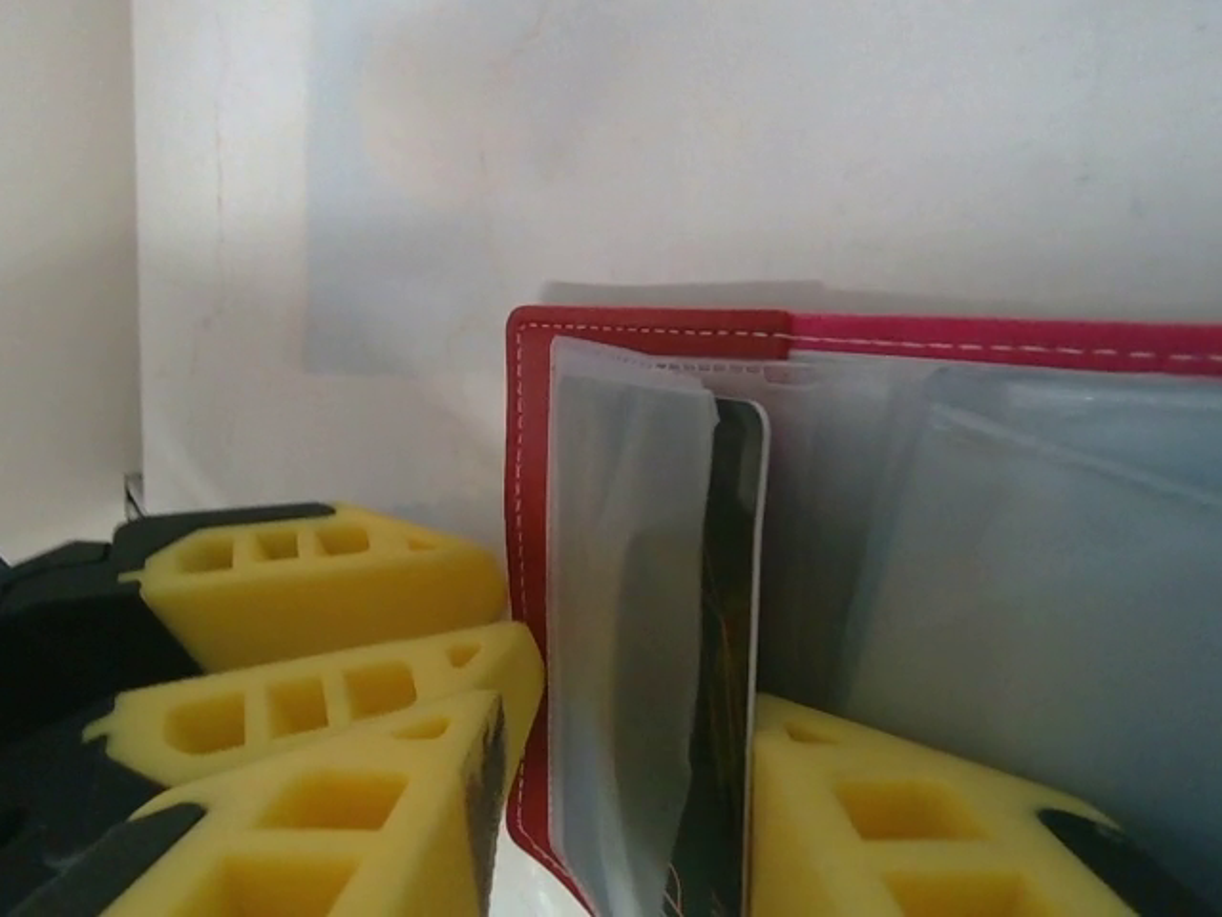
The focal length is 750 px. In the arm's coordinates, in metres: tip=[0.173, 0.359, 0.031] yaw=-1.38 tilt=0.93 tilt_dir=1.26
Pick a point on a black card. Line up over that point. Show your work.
Black card: pixel (734, 631)
Going straight down, the gripper lands at: (652, 714)
Offset right in the picture: about 0.015 m
Offset up in the picture: about 0.015 m
Picture right, in the arm's axes = (cos(yaw), sin(yaw)) = (cos(-1.38), sin(-1.38)) = (0.190, -0.982)
Picture up, in the arm's axes = (-sin(yaw), cos(yaw)) = (0.982, 0.190)
Move = offset right * picture right + offset up * picture up = 0.015 * (0.190, -0.982) + 0.015 * (0.982, 0.190) = (0.018, -0.012) m
Goal = tip + move = (0.173, 0.359) + (0.018, -0.012) = (0.191, 0.347) m
Length of the move = sqrt(0.018^2 + (-0.012)^2) = 0.022 m
Lined up before the move (within 0.02 m)? 0.022 >= 0.02, so no
